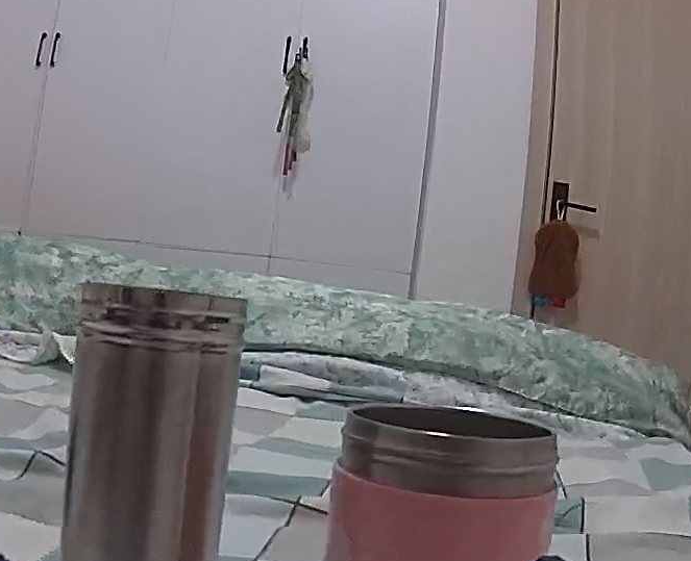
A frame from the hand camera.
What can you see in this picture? Two metal containers, one plain silver and one with a pink body, stand in front of patterned green and white bedding, with white cabinets and a wooden door behind.
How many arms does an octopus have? Eight arms.
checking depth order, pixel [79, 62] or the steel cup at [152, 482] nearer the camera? steel cup at [152, 482]
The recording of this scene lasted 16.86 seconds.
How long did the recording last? The recording lasted 16.86 seconds.
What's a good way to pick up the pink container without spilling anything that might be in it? Grip its sides and keep it level.
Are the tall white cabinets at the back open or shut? They are shut.
